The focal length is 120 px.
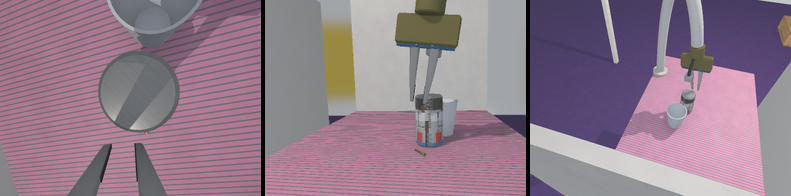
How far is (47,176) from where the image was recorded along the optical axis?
0.895ft

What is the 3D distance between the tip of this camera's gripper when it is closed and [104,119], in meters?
0.128

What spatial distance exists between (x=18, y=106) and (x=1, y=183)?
12.92 inches

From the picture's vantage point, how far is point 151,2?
17.7 centimetres

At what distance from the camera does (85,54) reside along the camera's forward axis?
21.9cm

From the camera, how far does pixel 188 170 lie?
0.217 meters

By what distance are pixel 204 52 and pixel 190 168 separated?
205 millimetres

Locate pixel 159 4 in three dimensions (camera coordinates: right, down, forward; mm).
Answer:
(45, -142, 179)

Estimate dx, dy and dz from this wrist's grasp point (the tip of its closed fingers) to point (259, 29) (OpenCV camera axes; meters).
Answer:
(0.196, -0.145, 0.061)

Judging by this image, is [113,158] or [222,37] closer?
[222,37]

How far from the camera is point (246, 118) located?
190 millimetres

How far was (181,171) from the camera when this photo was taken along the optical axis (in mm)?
220

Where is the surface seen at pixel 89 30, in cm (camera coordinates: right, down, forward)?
(-7.3, -12.1, 21.2)

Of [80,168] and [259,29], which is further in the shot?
[80,168]

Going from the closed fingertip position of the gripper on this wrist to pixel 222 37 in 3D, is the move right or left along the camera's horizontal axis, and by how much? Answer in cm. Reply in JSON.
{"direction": "right", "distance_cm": 14.9}

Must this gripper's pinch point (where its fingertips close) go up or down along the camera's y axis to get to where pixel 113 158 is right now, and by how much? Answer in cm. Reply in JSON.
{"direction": "down", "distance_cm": 8.0}

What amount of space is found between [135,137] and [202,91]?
142 millimetres

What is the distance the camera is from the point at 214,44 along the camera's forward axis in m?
0.184

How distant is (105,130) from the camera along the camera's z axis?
23.3 cm

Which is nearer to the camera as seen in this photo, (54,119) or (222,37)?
(222,37)

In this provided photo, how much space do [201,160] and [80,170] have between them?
0.245m

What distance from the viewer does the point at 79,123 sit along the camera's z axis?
24.1 cm

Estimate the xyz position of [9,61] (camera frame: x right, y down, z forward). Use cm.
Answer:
(-25.5, -7.6, 24.7)

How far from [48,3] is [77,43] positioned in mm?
92
